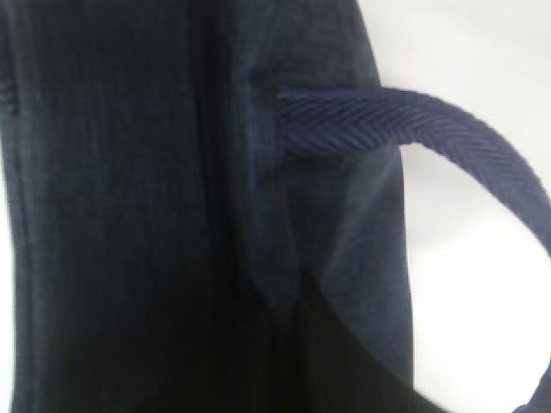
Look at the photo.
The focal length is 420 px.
Measured from the camera, the point at (389,40) is 241 millimeters away.
Of the point at (421,249) and the point at (359,361), the more distant from the viewpoint is the point at (421,249).
Given the point at (80,138) and the point at (387,55), the farther one from the lens is the point at (387,55).
The depth of the point at (214,266) is 123 millimeters.
The depth of the point at (274,297) is 101 millimeters.
